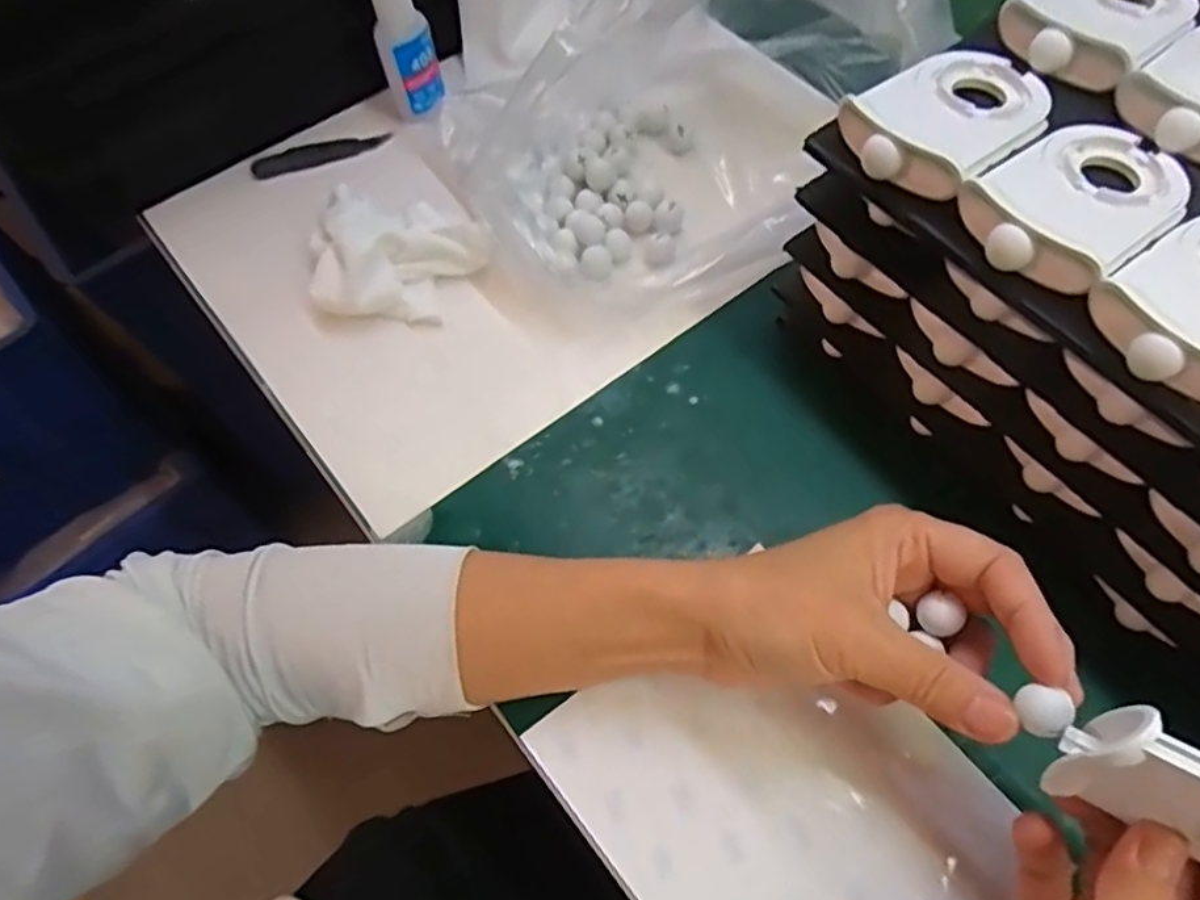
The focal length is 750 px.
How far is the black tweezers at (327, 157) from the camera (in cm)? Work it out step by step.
Opposite edges: (250, 170), (390, 136)
True size across the view ≈ 8.6 cm
Size in pixels = √((390 - 250)² + (170 - 136)²) = 144 px
Depth = focal length × true size / size in pixels = 750 × 8.6 / 144 = 44.8 cm
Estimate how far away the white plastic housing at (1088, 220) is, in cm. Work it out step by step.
Opposite edges: (993, 266), (1169, 155)
True size across the view ≈ 7.5 cm
Size in pixels = √((1169 - 993)² + (266 - 155)²) = 208 px
Depth = focal length × true size / size in pixels = 750 × 7.5 / 208 = 27.0 cm
